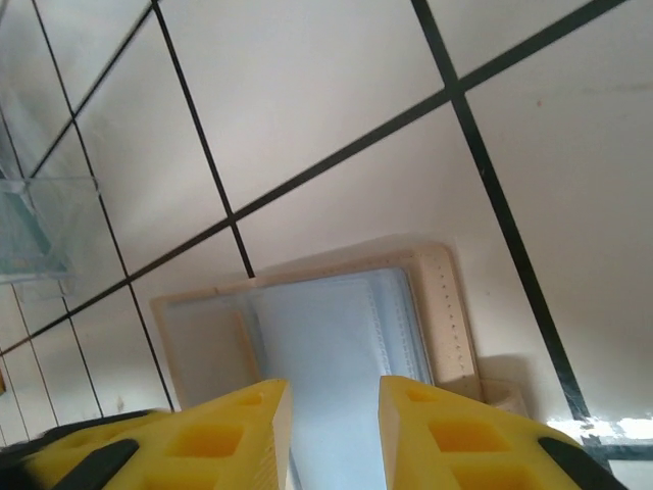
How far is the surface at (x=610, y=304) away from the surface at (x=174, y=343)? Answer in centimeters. ~17.9 centimeters
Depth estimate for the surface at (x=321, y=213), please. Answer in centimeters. Close to 13.9 centimeters.
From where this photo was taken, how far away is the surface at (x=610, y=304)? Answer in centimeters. The camera is 9.4 centimeters from the surface at (x=610, y=304).
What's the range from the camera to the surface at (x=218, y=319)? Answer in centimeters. It's about 17.1 centimeters away.
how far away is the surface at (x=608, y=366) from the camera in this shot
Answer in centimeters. 9.6 centimeters.
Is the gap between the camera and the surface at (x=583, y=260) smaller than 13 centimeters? Yes.
